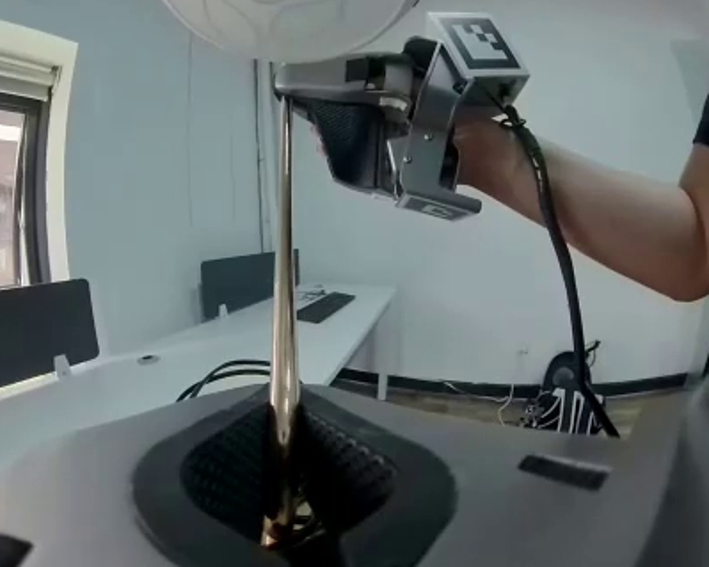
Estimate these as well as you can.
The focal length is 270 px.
Is the spot at pixel column 320, row 311 further away from the camera than the spot at pixel column 359, row 198? (Y/N)

N

Which of the spot at pixel column 119, row 189 or the spot at pixel column 230, row 105 is the shorter distance from the camera?

spot at pixel column 119, row 189

What's the z-distance of the spot at pixel column 123, row 347 from the camera, in mm? Leave out the unit.

659

How far back from the lens is the spot at pixel column 253, row 210, in mm? Leave out the unit.

1352

Depth estimate for the spot at pixel column 258, row 329, please. In mm, please. Leave out the unit.

903

